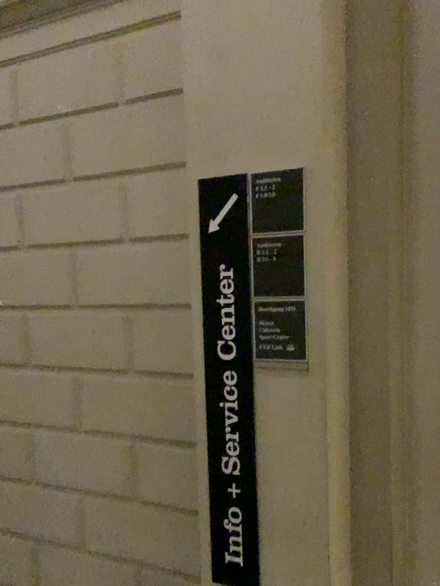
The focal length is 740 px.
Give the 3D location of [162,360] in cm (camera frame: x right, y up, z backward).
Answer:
(-23, -28, -303)

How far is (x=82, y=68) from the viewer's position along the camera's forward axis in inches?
127

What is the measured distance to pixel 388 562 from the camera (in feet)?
8.53

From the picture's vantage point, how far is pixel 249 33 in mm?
2565

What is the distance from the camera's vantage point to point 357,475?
8.48ft

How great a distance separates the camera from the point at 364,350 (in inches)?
102

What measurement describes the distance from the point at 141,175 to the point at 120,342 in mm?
703

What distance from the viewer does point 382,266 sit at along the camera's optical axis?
258cm

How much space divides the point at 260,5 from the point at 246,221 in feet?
2.35

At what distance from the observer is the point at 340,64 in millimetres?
2506

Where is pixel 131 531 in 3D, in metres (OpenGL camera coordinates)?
(-0.38, -1.03, -3.15)

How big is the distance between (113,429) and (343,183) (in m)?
1.46

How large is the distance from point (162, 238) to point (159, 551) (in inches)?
51.5

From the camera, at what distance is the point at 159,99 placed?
118 inches

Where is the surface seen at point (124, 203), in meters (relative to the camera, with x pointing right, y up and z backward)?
(-0.40, 0.37, -3.12)

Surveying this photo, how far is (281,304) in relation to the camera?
250 cm
